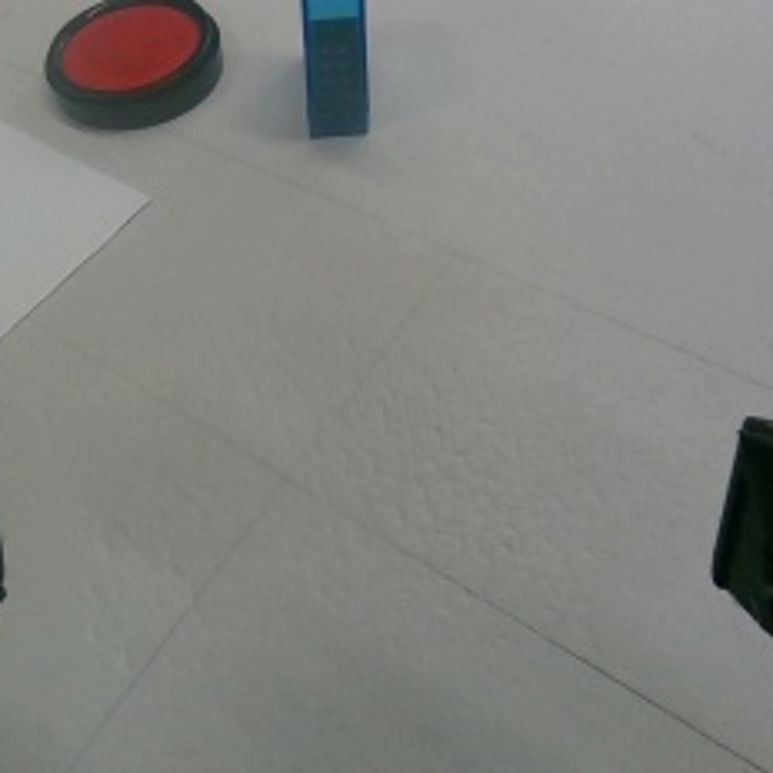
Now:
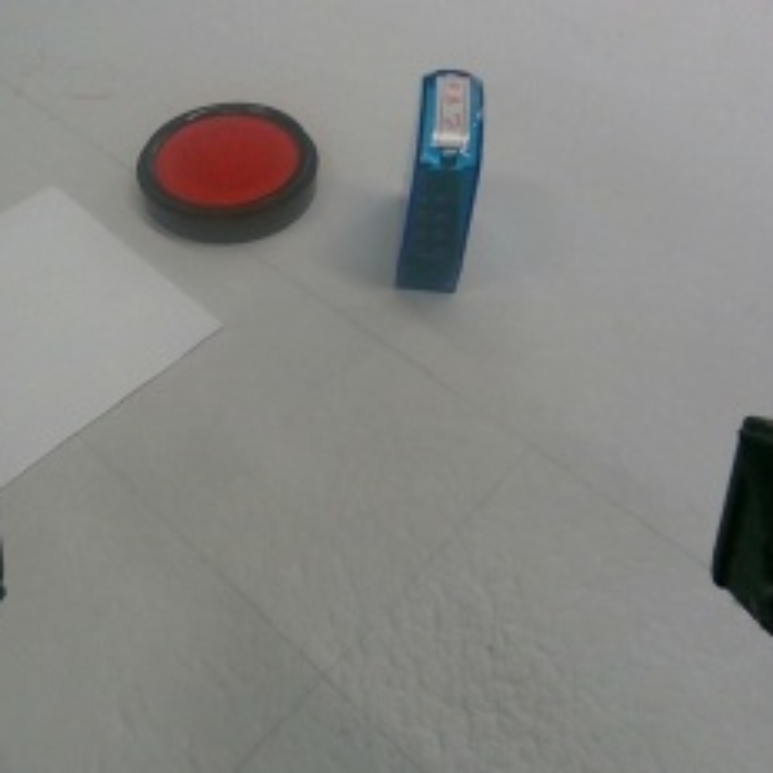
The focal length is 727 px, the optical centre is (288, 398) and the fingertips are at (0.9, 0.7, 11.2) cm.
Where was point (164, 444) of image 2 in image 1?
[111, 311]
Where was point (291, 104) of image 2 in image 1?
out of view
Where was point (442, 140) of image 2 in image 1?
out of view
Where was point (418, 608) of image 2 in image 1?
[366, 407]
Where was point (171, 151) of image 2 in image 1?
[76, 50]
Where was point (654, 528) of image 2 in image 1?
[576, 302]
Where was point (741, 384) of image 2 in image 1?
[648, 169]
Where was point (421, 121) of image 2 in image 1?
out of view
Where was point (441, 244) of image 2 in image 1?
[347, 91]
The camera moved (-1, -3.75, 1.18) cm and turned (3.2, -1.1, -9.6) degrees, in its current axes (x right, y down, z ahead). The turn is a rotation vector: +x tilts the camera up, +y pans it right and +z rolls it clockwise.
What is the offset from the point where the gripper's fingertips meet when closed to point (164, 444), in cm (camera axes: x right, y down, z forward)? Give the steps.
In image 1: (111, 311)
Lens distortion: small
With the camera's turn undone = (111, 311) rotated by (-3.2, 1.1, 9.6) degrees = (140, 325)
Parallax in y = 325 − 444 = -119 px
Pixels from centre = 325 − 398 = -73 px
Depth = (focal length × move down − pixels from centre × move ahead) ÷ parallax = (727 × (-3.75) − (-73) × 1.18) ÷ (-119) = (-2726.25 − (-86.14)) ÷ (-119) = -2640.11 ÷ (-119) = 22.2 cm
Right of the camera = (x − centre x) × depth ÷ focal length = (164 − 288) × 22.2 ÷ 727 = -3.8 cm
Down from the camera = (y − centre y) × depth ÷ focal length = (444 − 398) × 22.2 ÷ 727 = 1.4 cm
From the fingertips = (right, down, depth) − fingertips = (-3.8, 1.4, 22.2) − (0.9, 0.7, 11.2) = (-4.7, 0.7, 11.0) cm
Would closing now pinch that exact spot? no
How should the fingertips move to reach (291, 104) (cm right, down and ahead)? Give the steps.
In image 1: out of view, so can't triangulate
Estimated depth ≈ 31.7 cm
Right of the camera = (x − centre x) × depth ÷ focal length = (291 − 288) × 31.7 ÷ 727 = 0.1 cm
Down from the camera = (y − centre y) × depth ÷ focal length = (104 − 398) × 31.7 ÷ 727 = -12.8 cm
From the fingertips = (right, down, depth) − fingertips = (0.1, -12.8, 31.7) − (0.9, 0.7, 11.2) = (-0.8, -13.5, 20.5) cm
Would closing now pinch that exact spot? no
